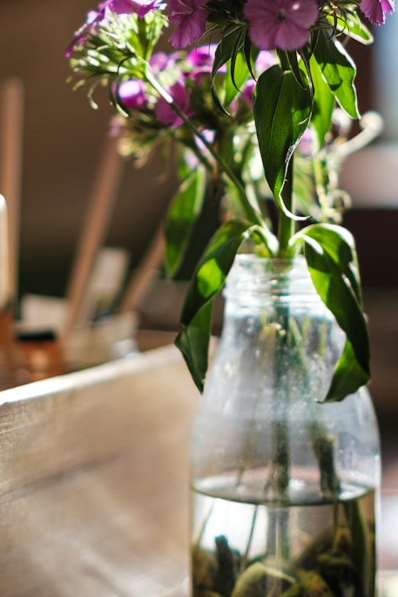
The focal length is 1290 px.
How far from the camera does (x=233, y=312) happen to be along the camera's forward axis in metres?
0.60

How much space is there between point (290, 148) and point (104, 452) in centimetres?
24

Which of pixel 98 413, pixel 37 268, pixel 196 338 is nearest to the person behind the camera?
pixel 196 338

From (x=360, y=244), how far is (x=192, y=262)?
108 centimetres

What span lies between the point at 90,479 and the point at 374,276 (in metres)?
1.09

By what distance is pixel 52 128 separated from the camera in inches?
68.8

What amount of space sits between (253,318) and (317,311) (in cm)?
3

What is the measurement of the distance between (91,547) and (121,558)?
35mm

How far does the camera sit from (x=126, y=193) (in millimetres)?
1740

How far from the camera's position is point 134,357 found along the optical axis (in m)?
0.77

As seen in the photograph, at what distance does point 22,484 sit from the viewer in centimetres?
61

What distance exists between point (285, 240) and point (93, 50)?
123 mm

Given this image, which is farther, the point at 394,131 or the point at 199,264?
the point at 394,131

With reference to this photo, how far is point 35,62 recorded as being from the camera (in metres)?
1.75

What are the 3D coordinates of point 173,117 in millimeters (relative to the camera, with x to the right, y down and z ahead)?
(-12, -84, 589)

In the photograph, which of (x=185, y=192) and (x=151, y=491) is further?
(x=151, y=491)

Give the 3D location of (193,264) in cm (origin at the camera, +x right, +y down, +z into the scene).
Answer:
(0, -2, 64)

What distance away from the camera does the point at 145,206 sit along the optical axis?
173 centimetres

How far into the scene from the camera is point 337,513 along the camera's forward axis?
577 millimetres

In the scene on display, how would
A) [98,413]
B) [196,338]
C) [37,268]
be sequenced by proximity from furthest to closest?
[37,268] > [98,413] > [196,338]

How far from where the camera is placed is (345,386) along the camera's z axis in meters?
0.56

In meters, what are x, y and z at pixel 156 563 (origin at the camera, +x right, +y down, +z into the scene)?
(-0.02, 0.15, 0.75)

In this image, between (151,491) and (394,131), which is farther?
(394,131)
